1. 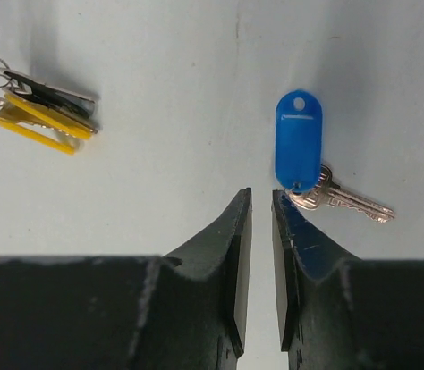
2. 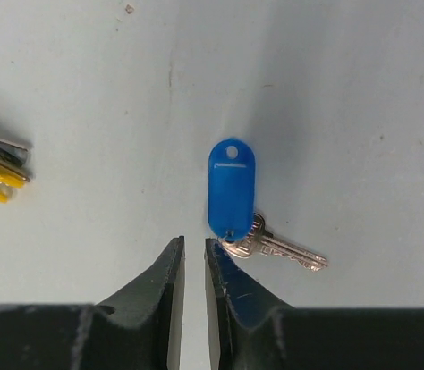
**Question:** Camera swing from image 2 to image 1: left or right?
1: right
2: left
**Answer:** 2

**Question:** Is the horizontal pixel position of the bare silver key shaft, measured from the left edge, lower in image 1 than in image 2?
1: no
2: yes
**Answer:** 1

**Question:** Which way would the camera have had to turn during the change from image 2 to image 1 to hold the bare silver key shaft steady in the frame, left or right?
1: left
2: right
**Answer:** 2

